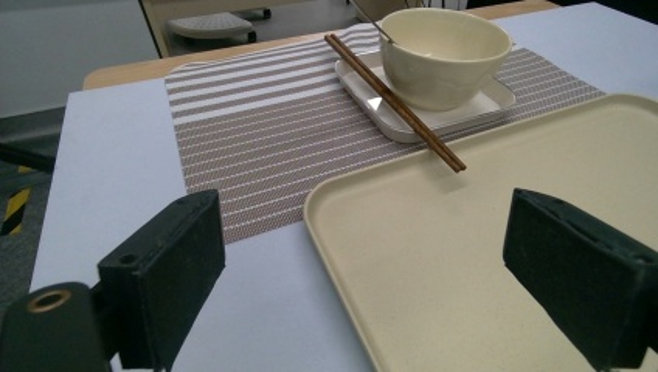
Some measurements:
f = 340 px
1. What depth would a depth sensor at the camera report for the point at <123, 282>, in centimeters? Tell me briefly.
Somewhere near 6.1 centimetres.
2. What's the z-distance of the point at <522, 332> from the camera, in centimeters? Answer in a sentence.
That's 18.7 centimetres.
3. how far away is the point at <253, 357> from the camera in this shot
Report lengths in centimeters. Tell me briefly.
Maybe 17.9 centimetres.
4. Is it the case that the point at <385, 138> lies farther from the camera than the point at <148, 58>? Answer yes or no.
No.
